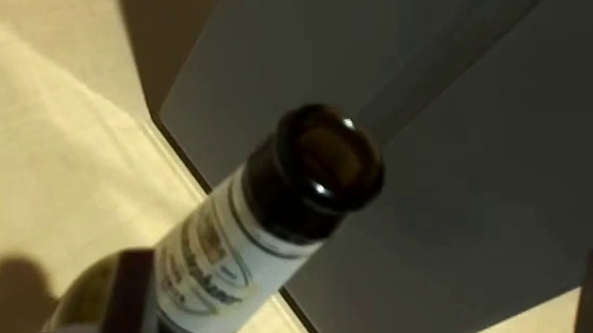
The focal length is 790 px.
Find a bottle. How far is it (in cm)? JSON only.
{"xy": [307, 179], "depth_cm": 16.0}
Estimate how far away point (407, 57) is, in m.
0.310
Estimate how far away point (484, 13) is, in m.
0.280
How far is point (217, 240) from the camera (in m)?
0.181
